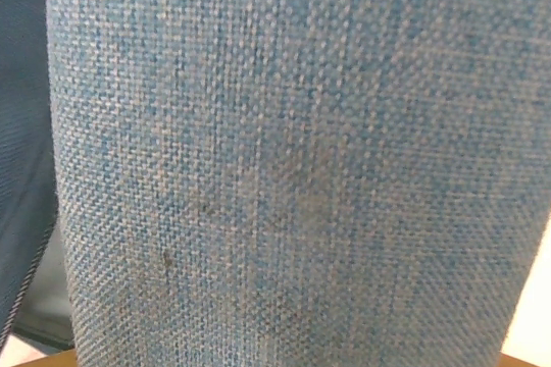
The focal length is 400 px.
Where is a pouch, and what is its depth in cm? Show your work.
Location: (302, 201)
Edges: (59, 211), (549, 211)
Span in pixels = 549 - 59 = 490 px
Actual span ≈ 6.5 cm
Distance = focal length · actual span / span in pixels = 400 · 6.5 / 490 = 5.3 cm
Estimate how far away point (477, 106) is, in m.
0.04
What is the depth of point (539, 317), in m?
0.15
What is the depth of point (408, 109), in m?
0.05
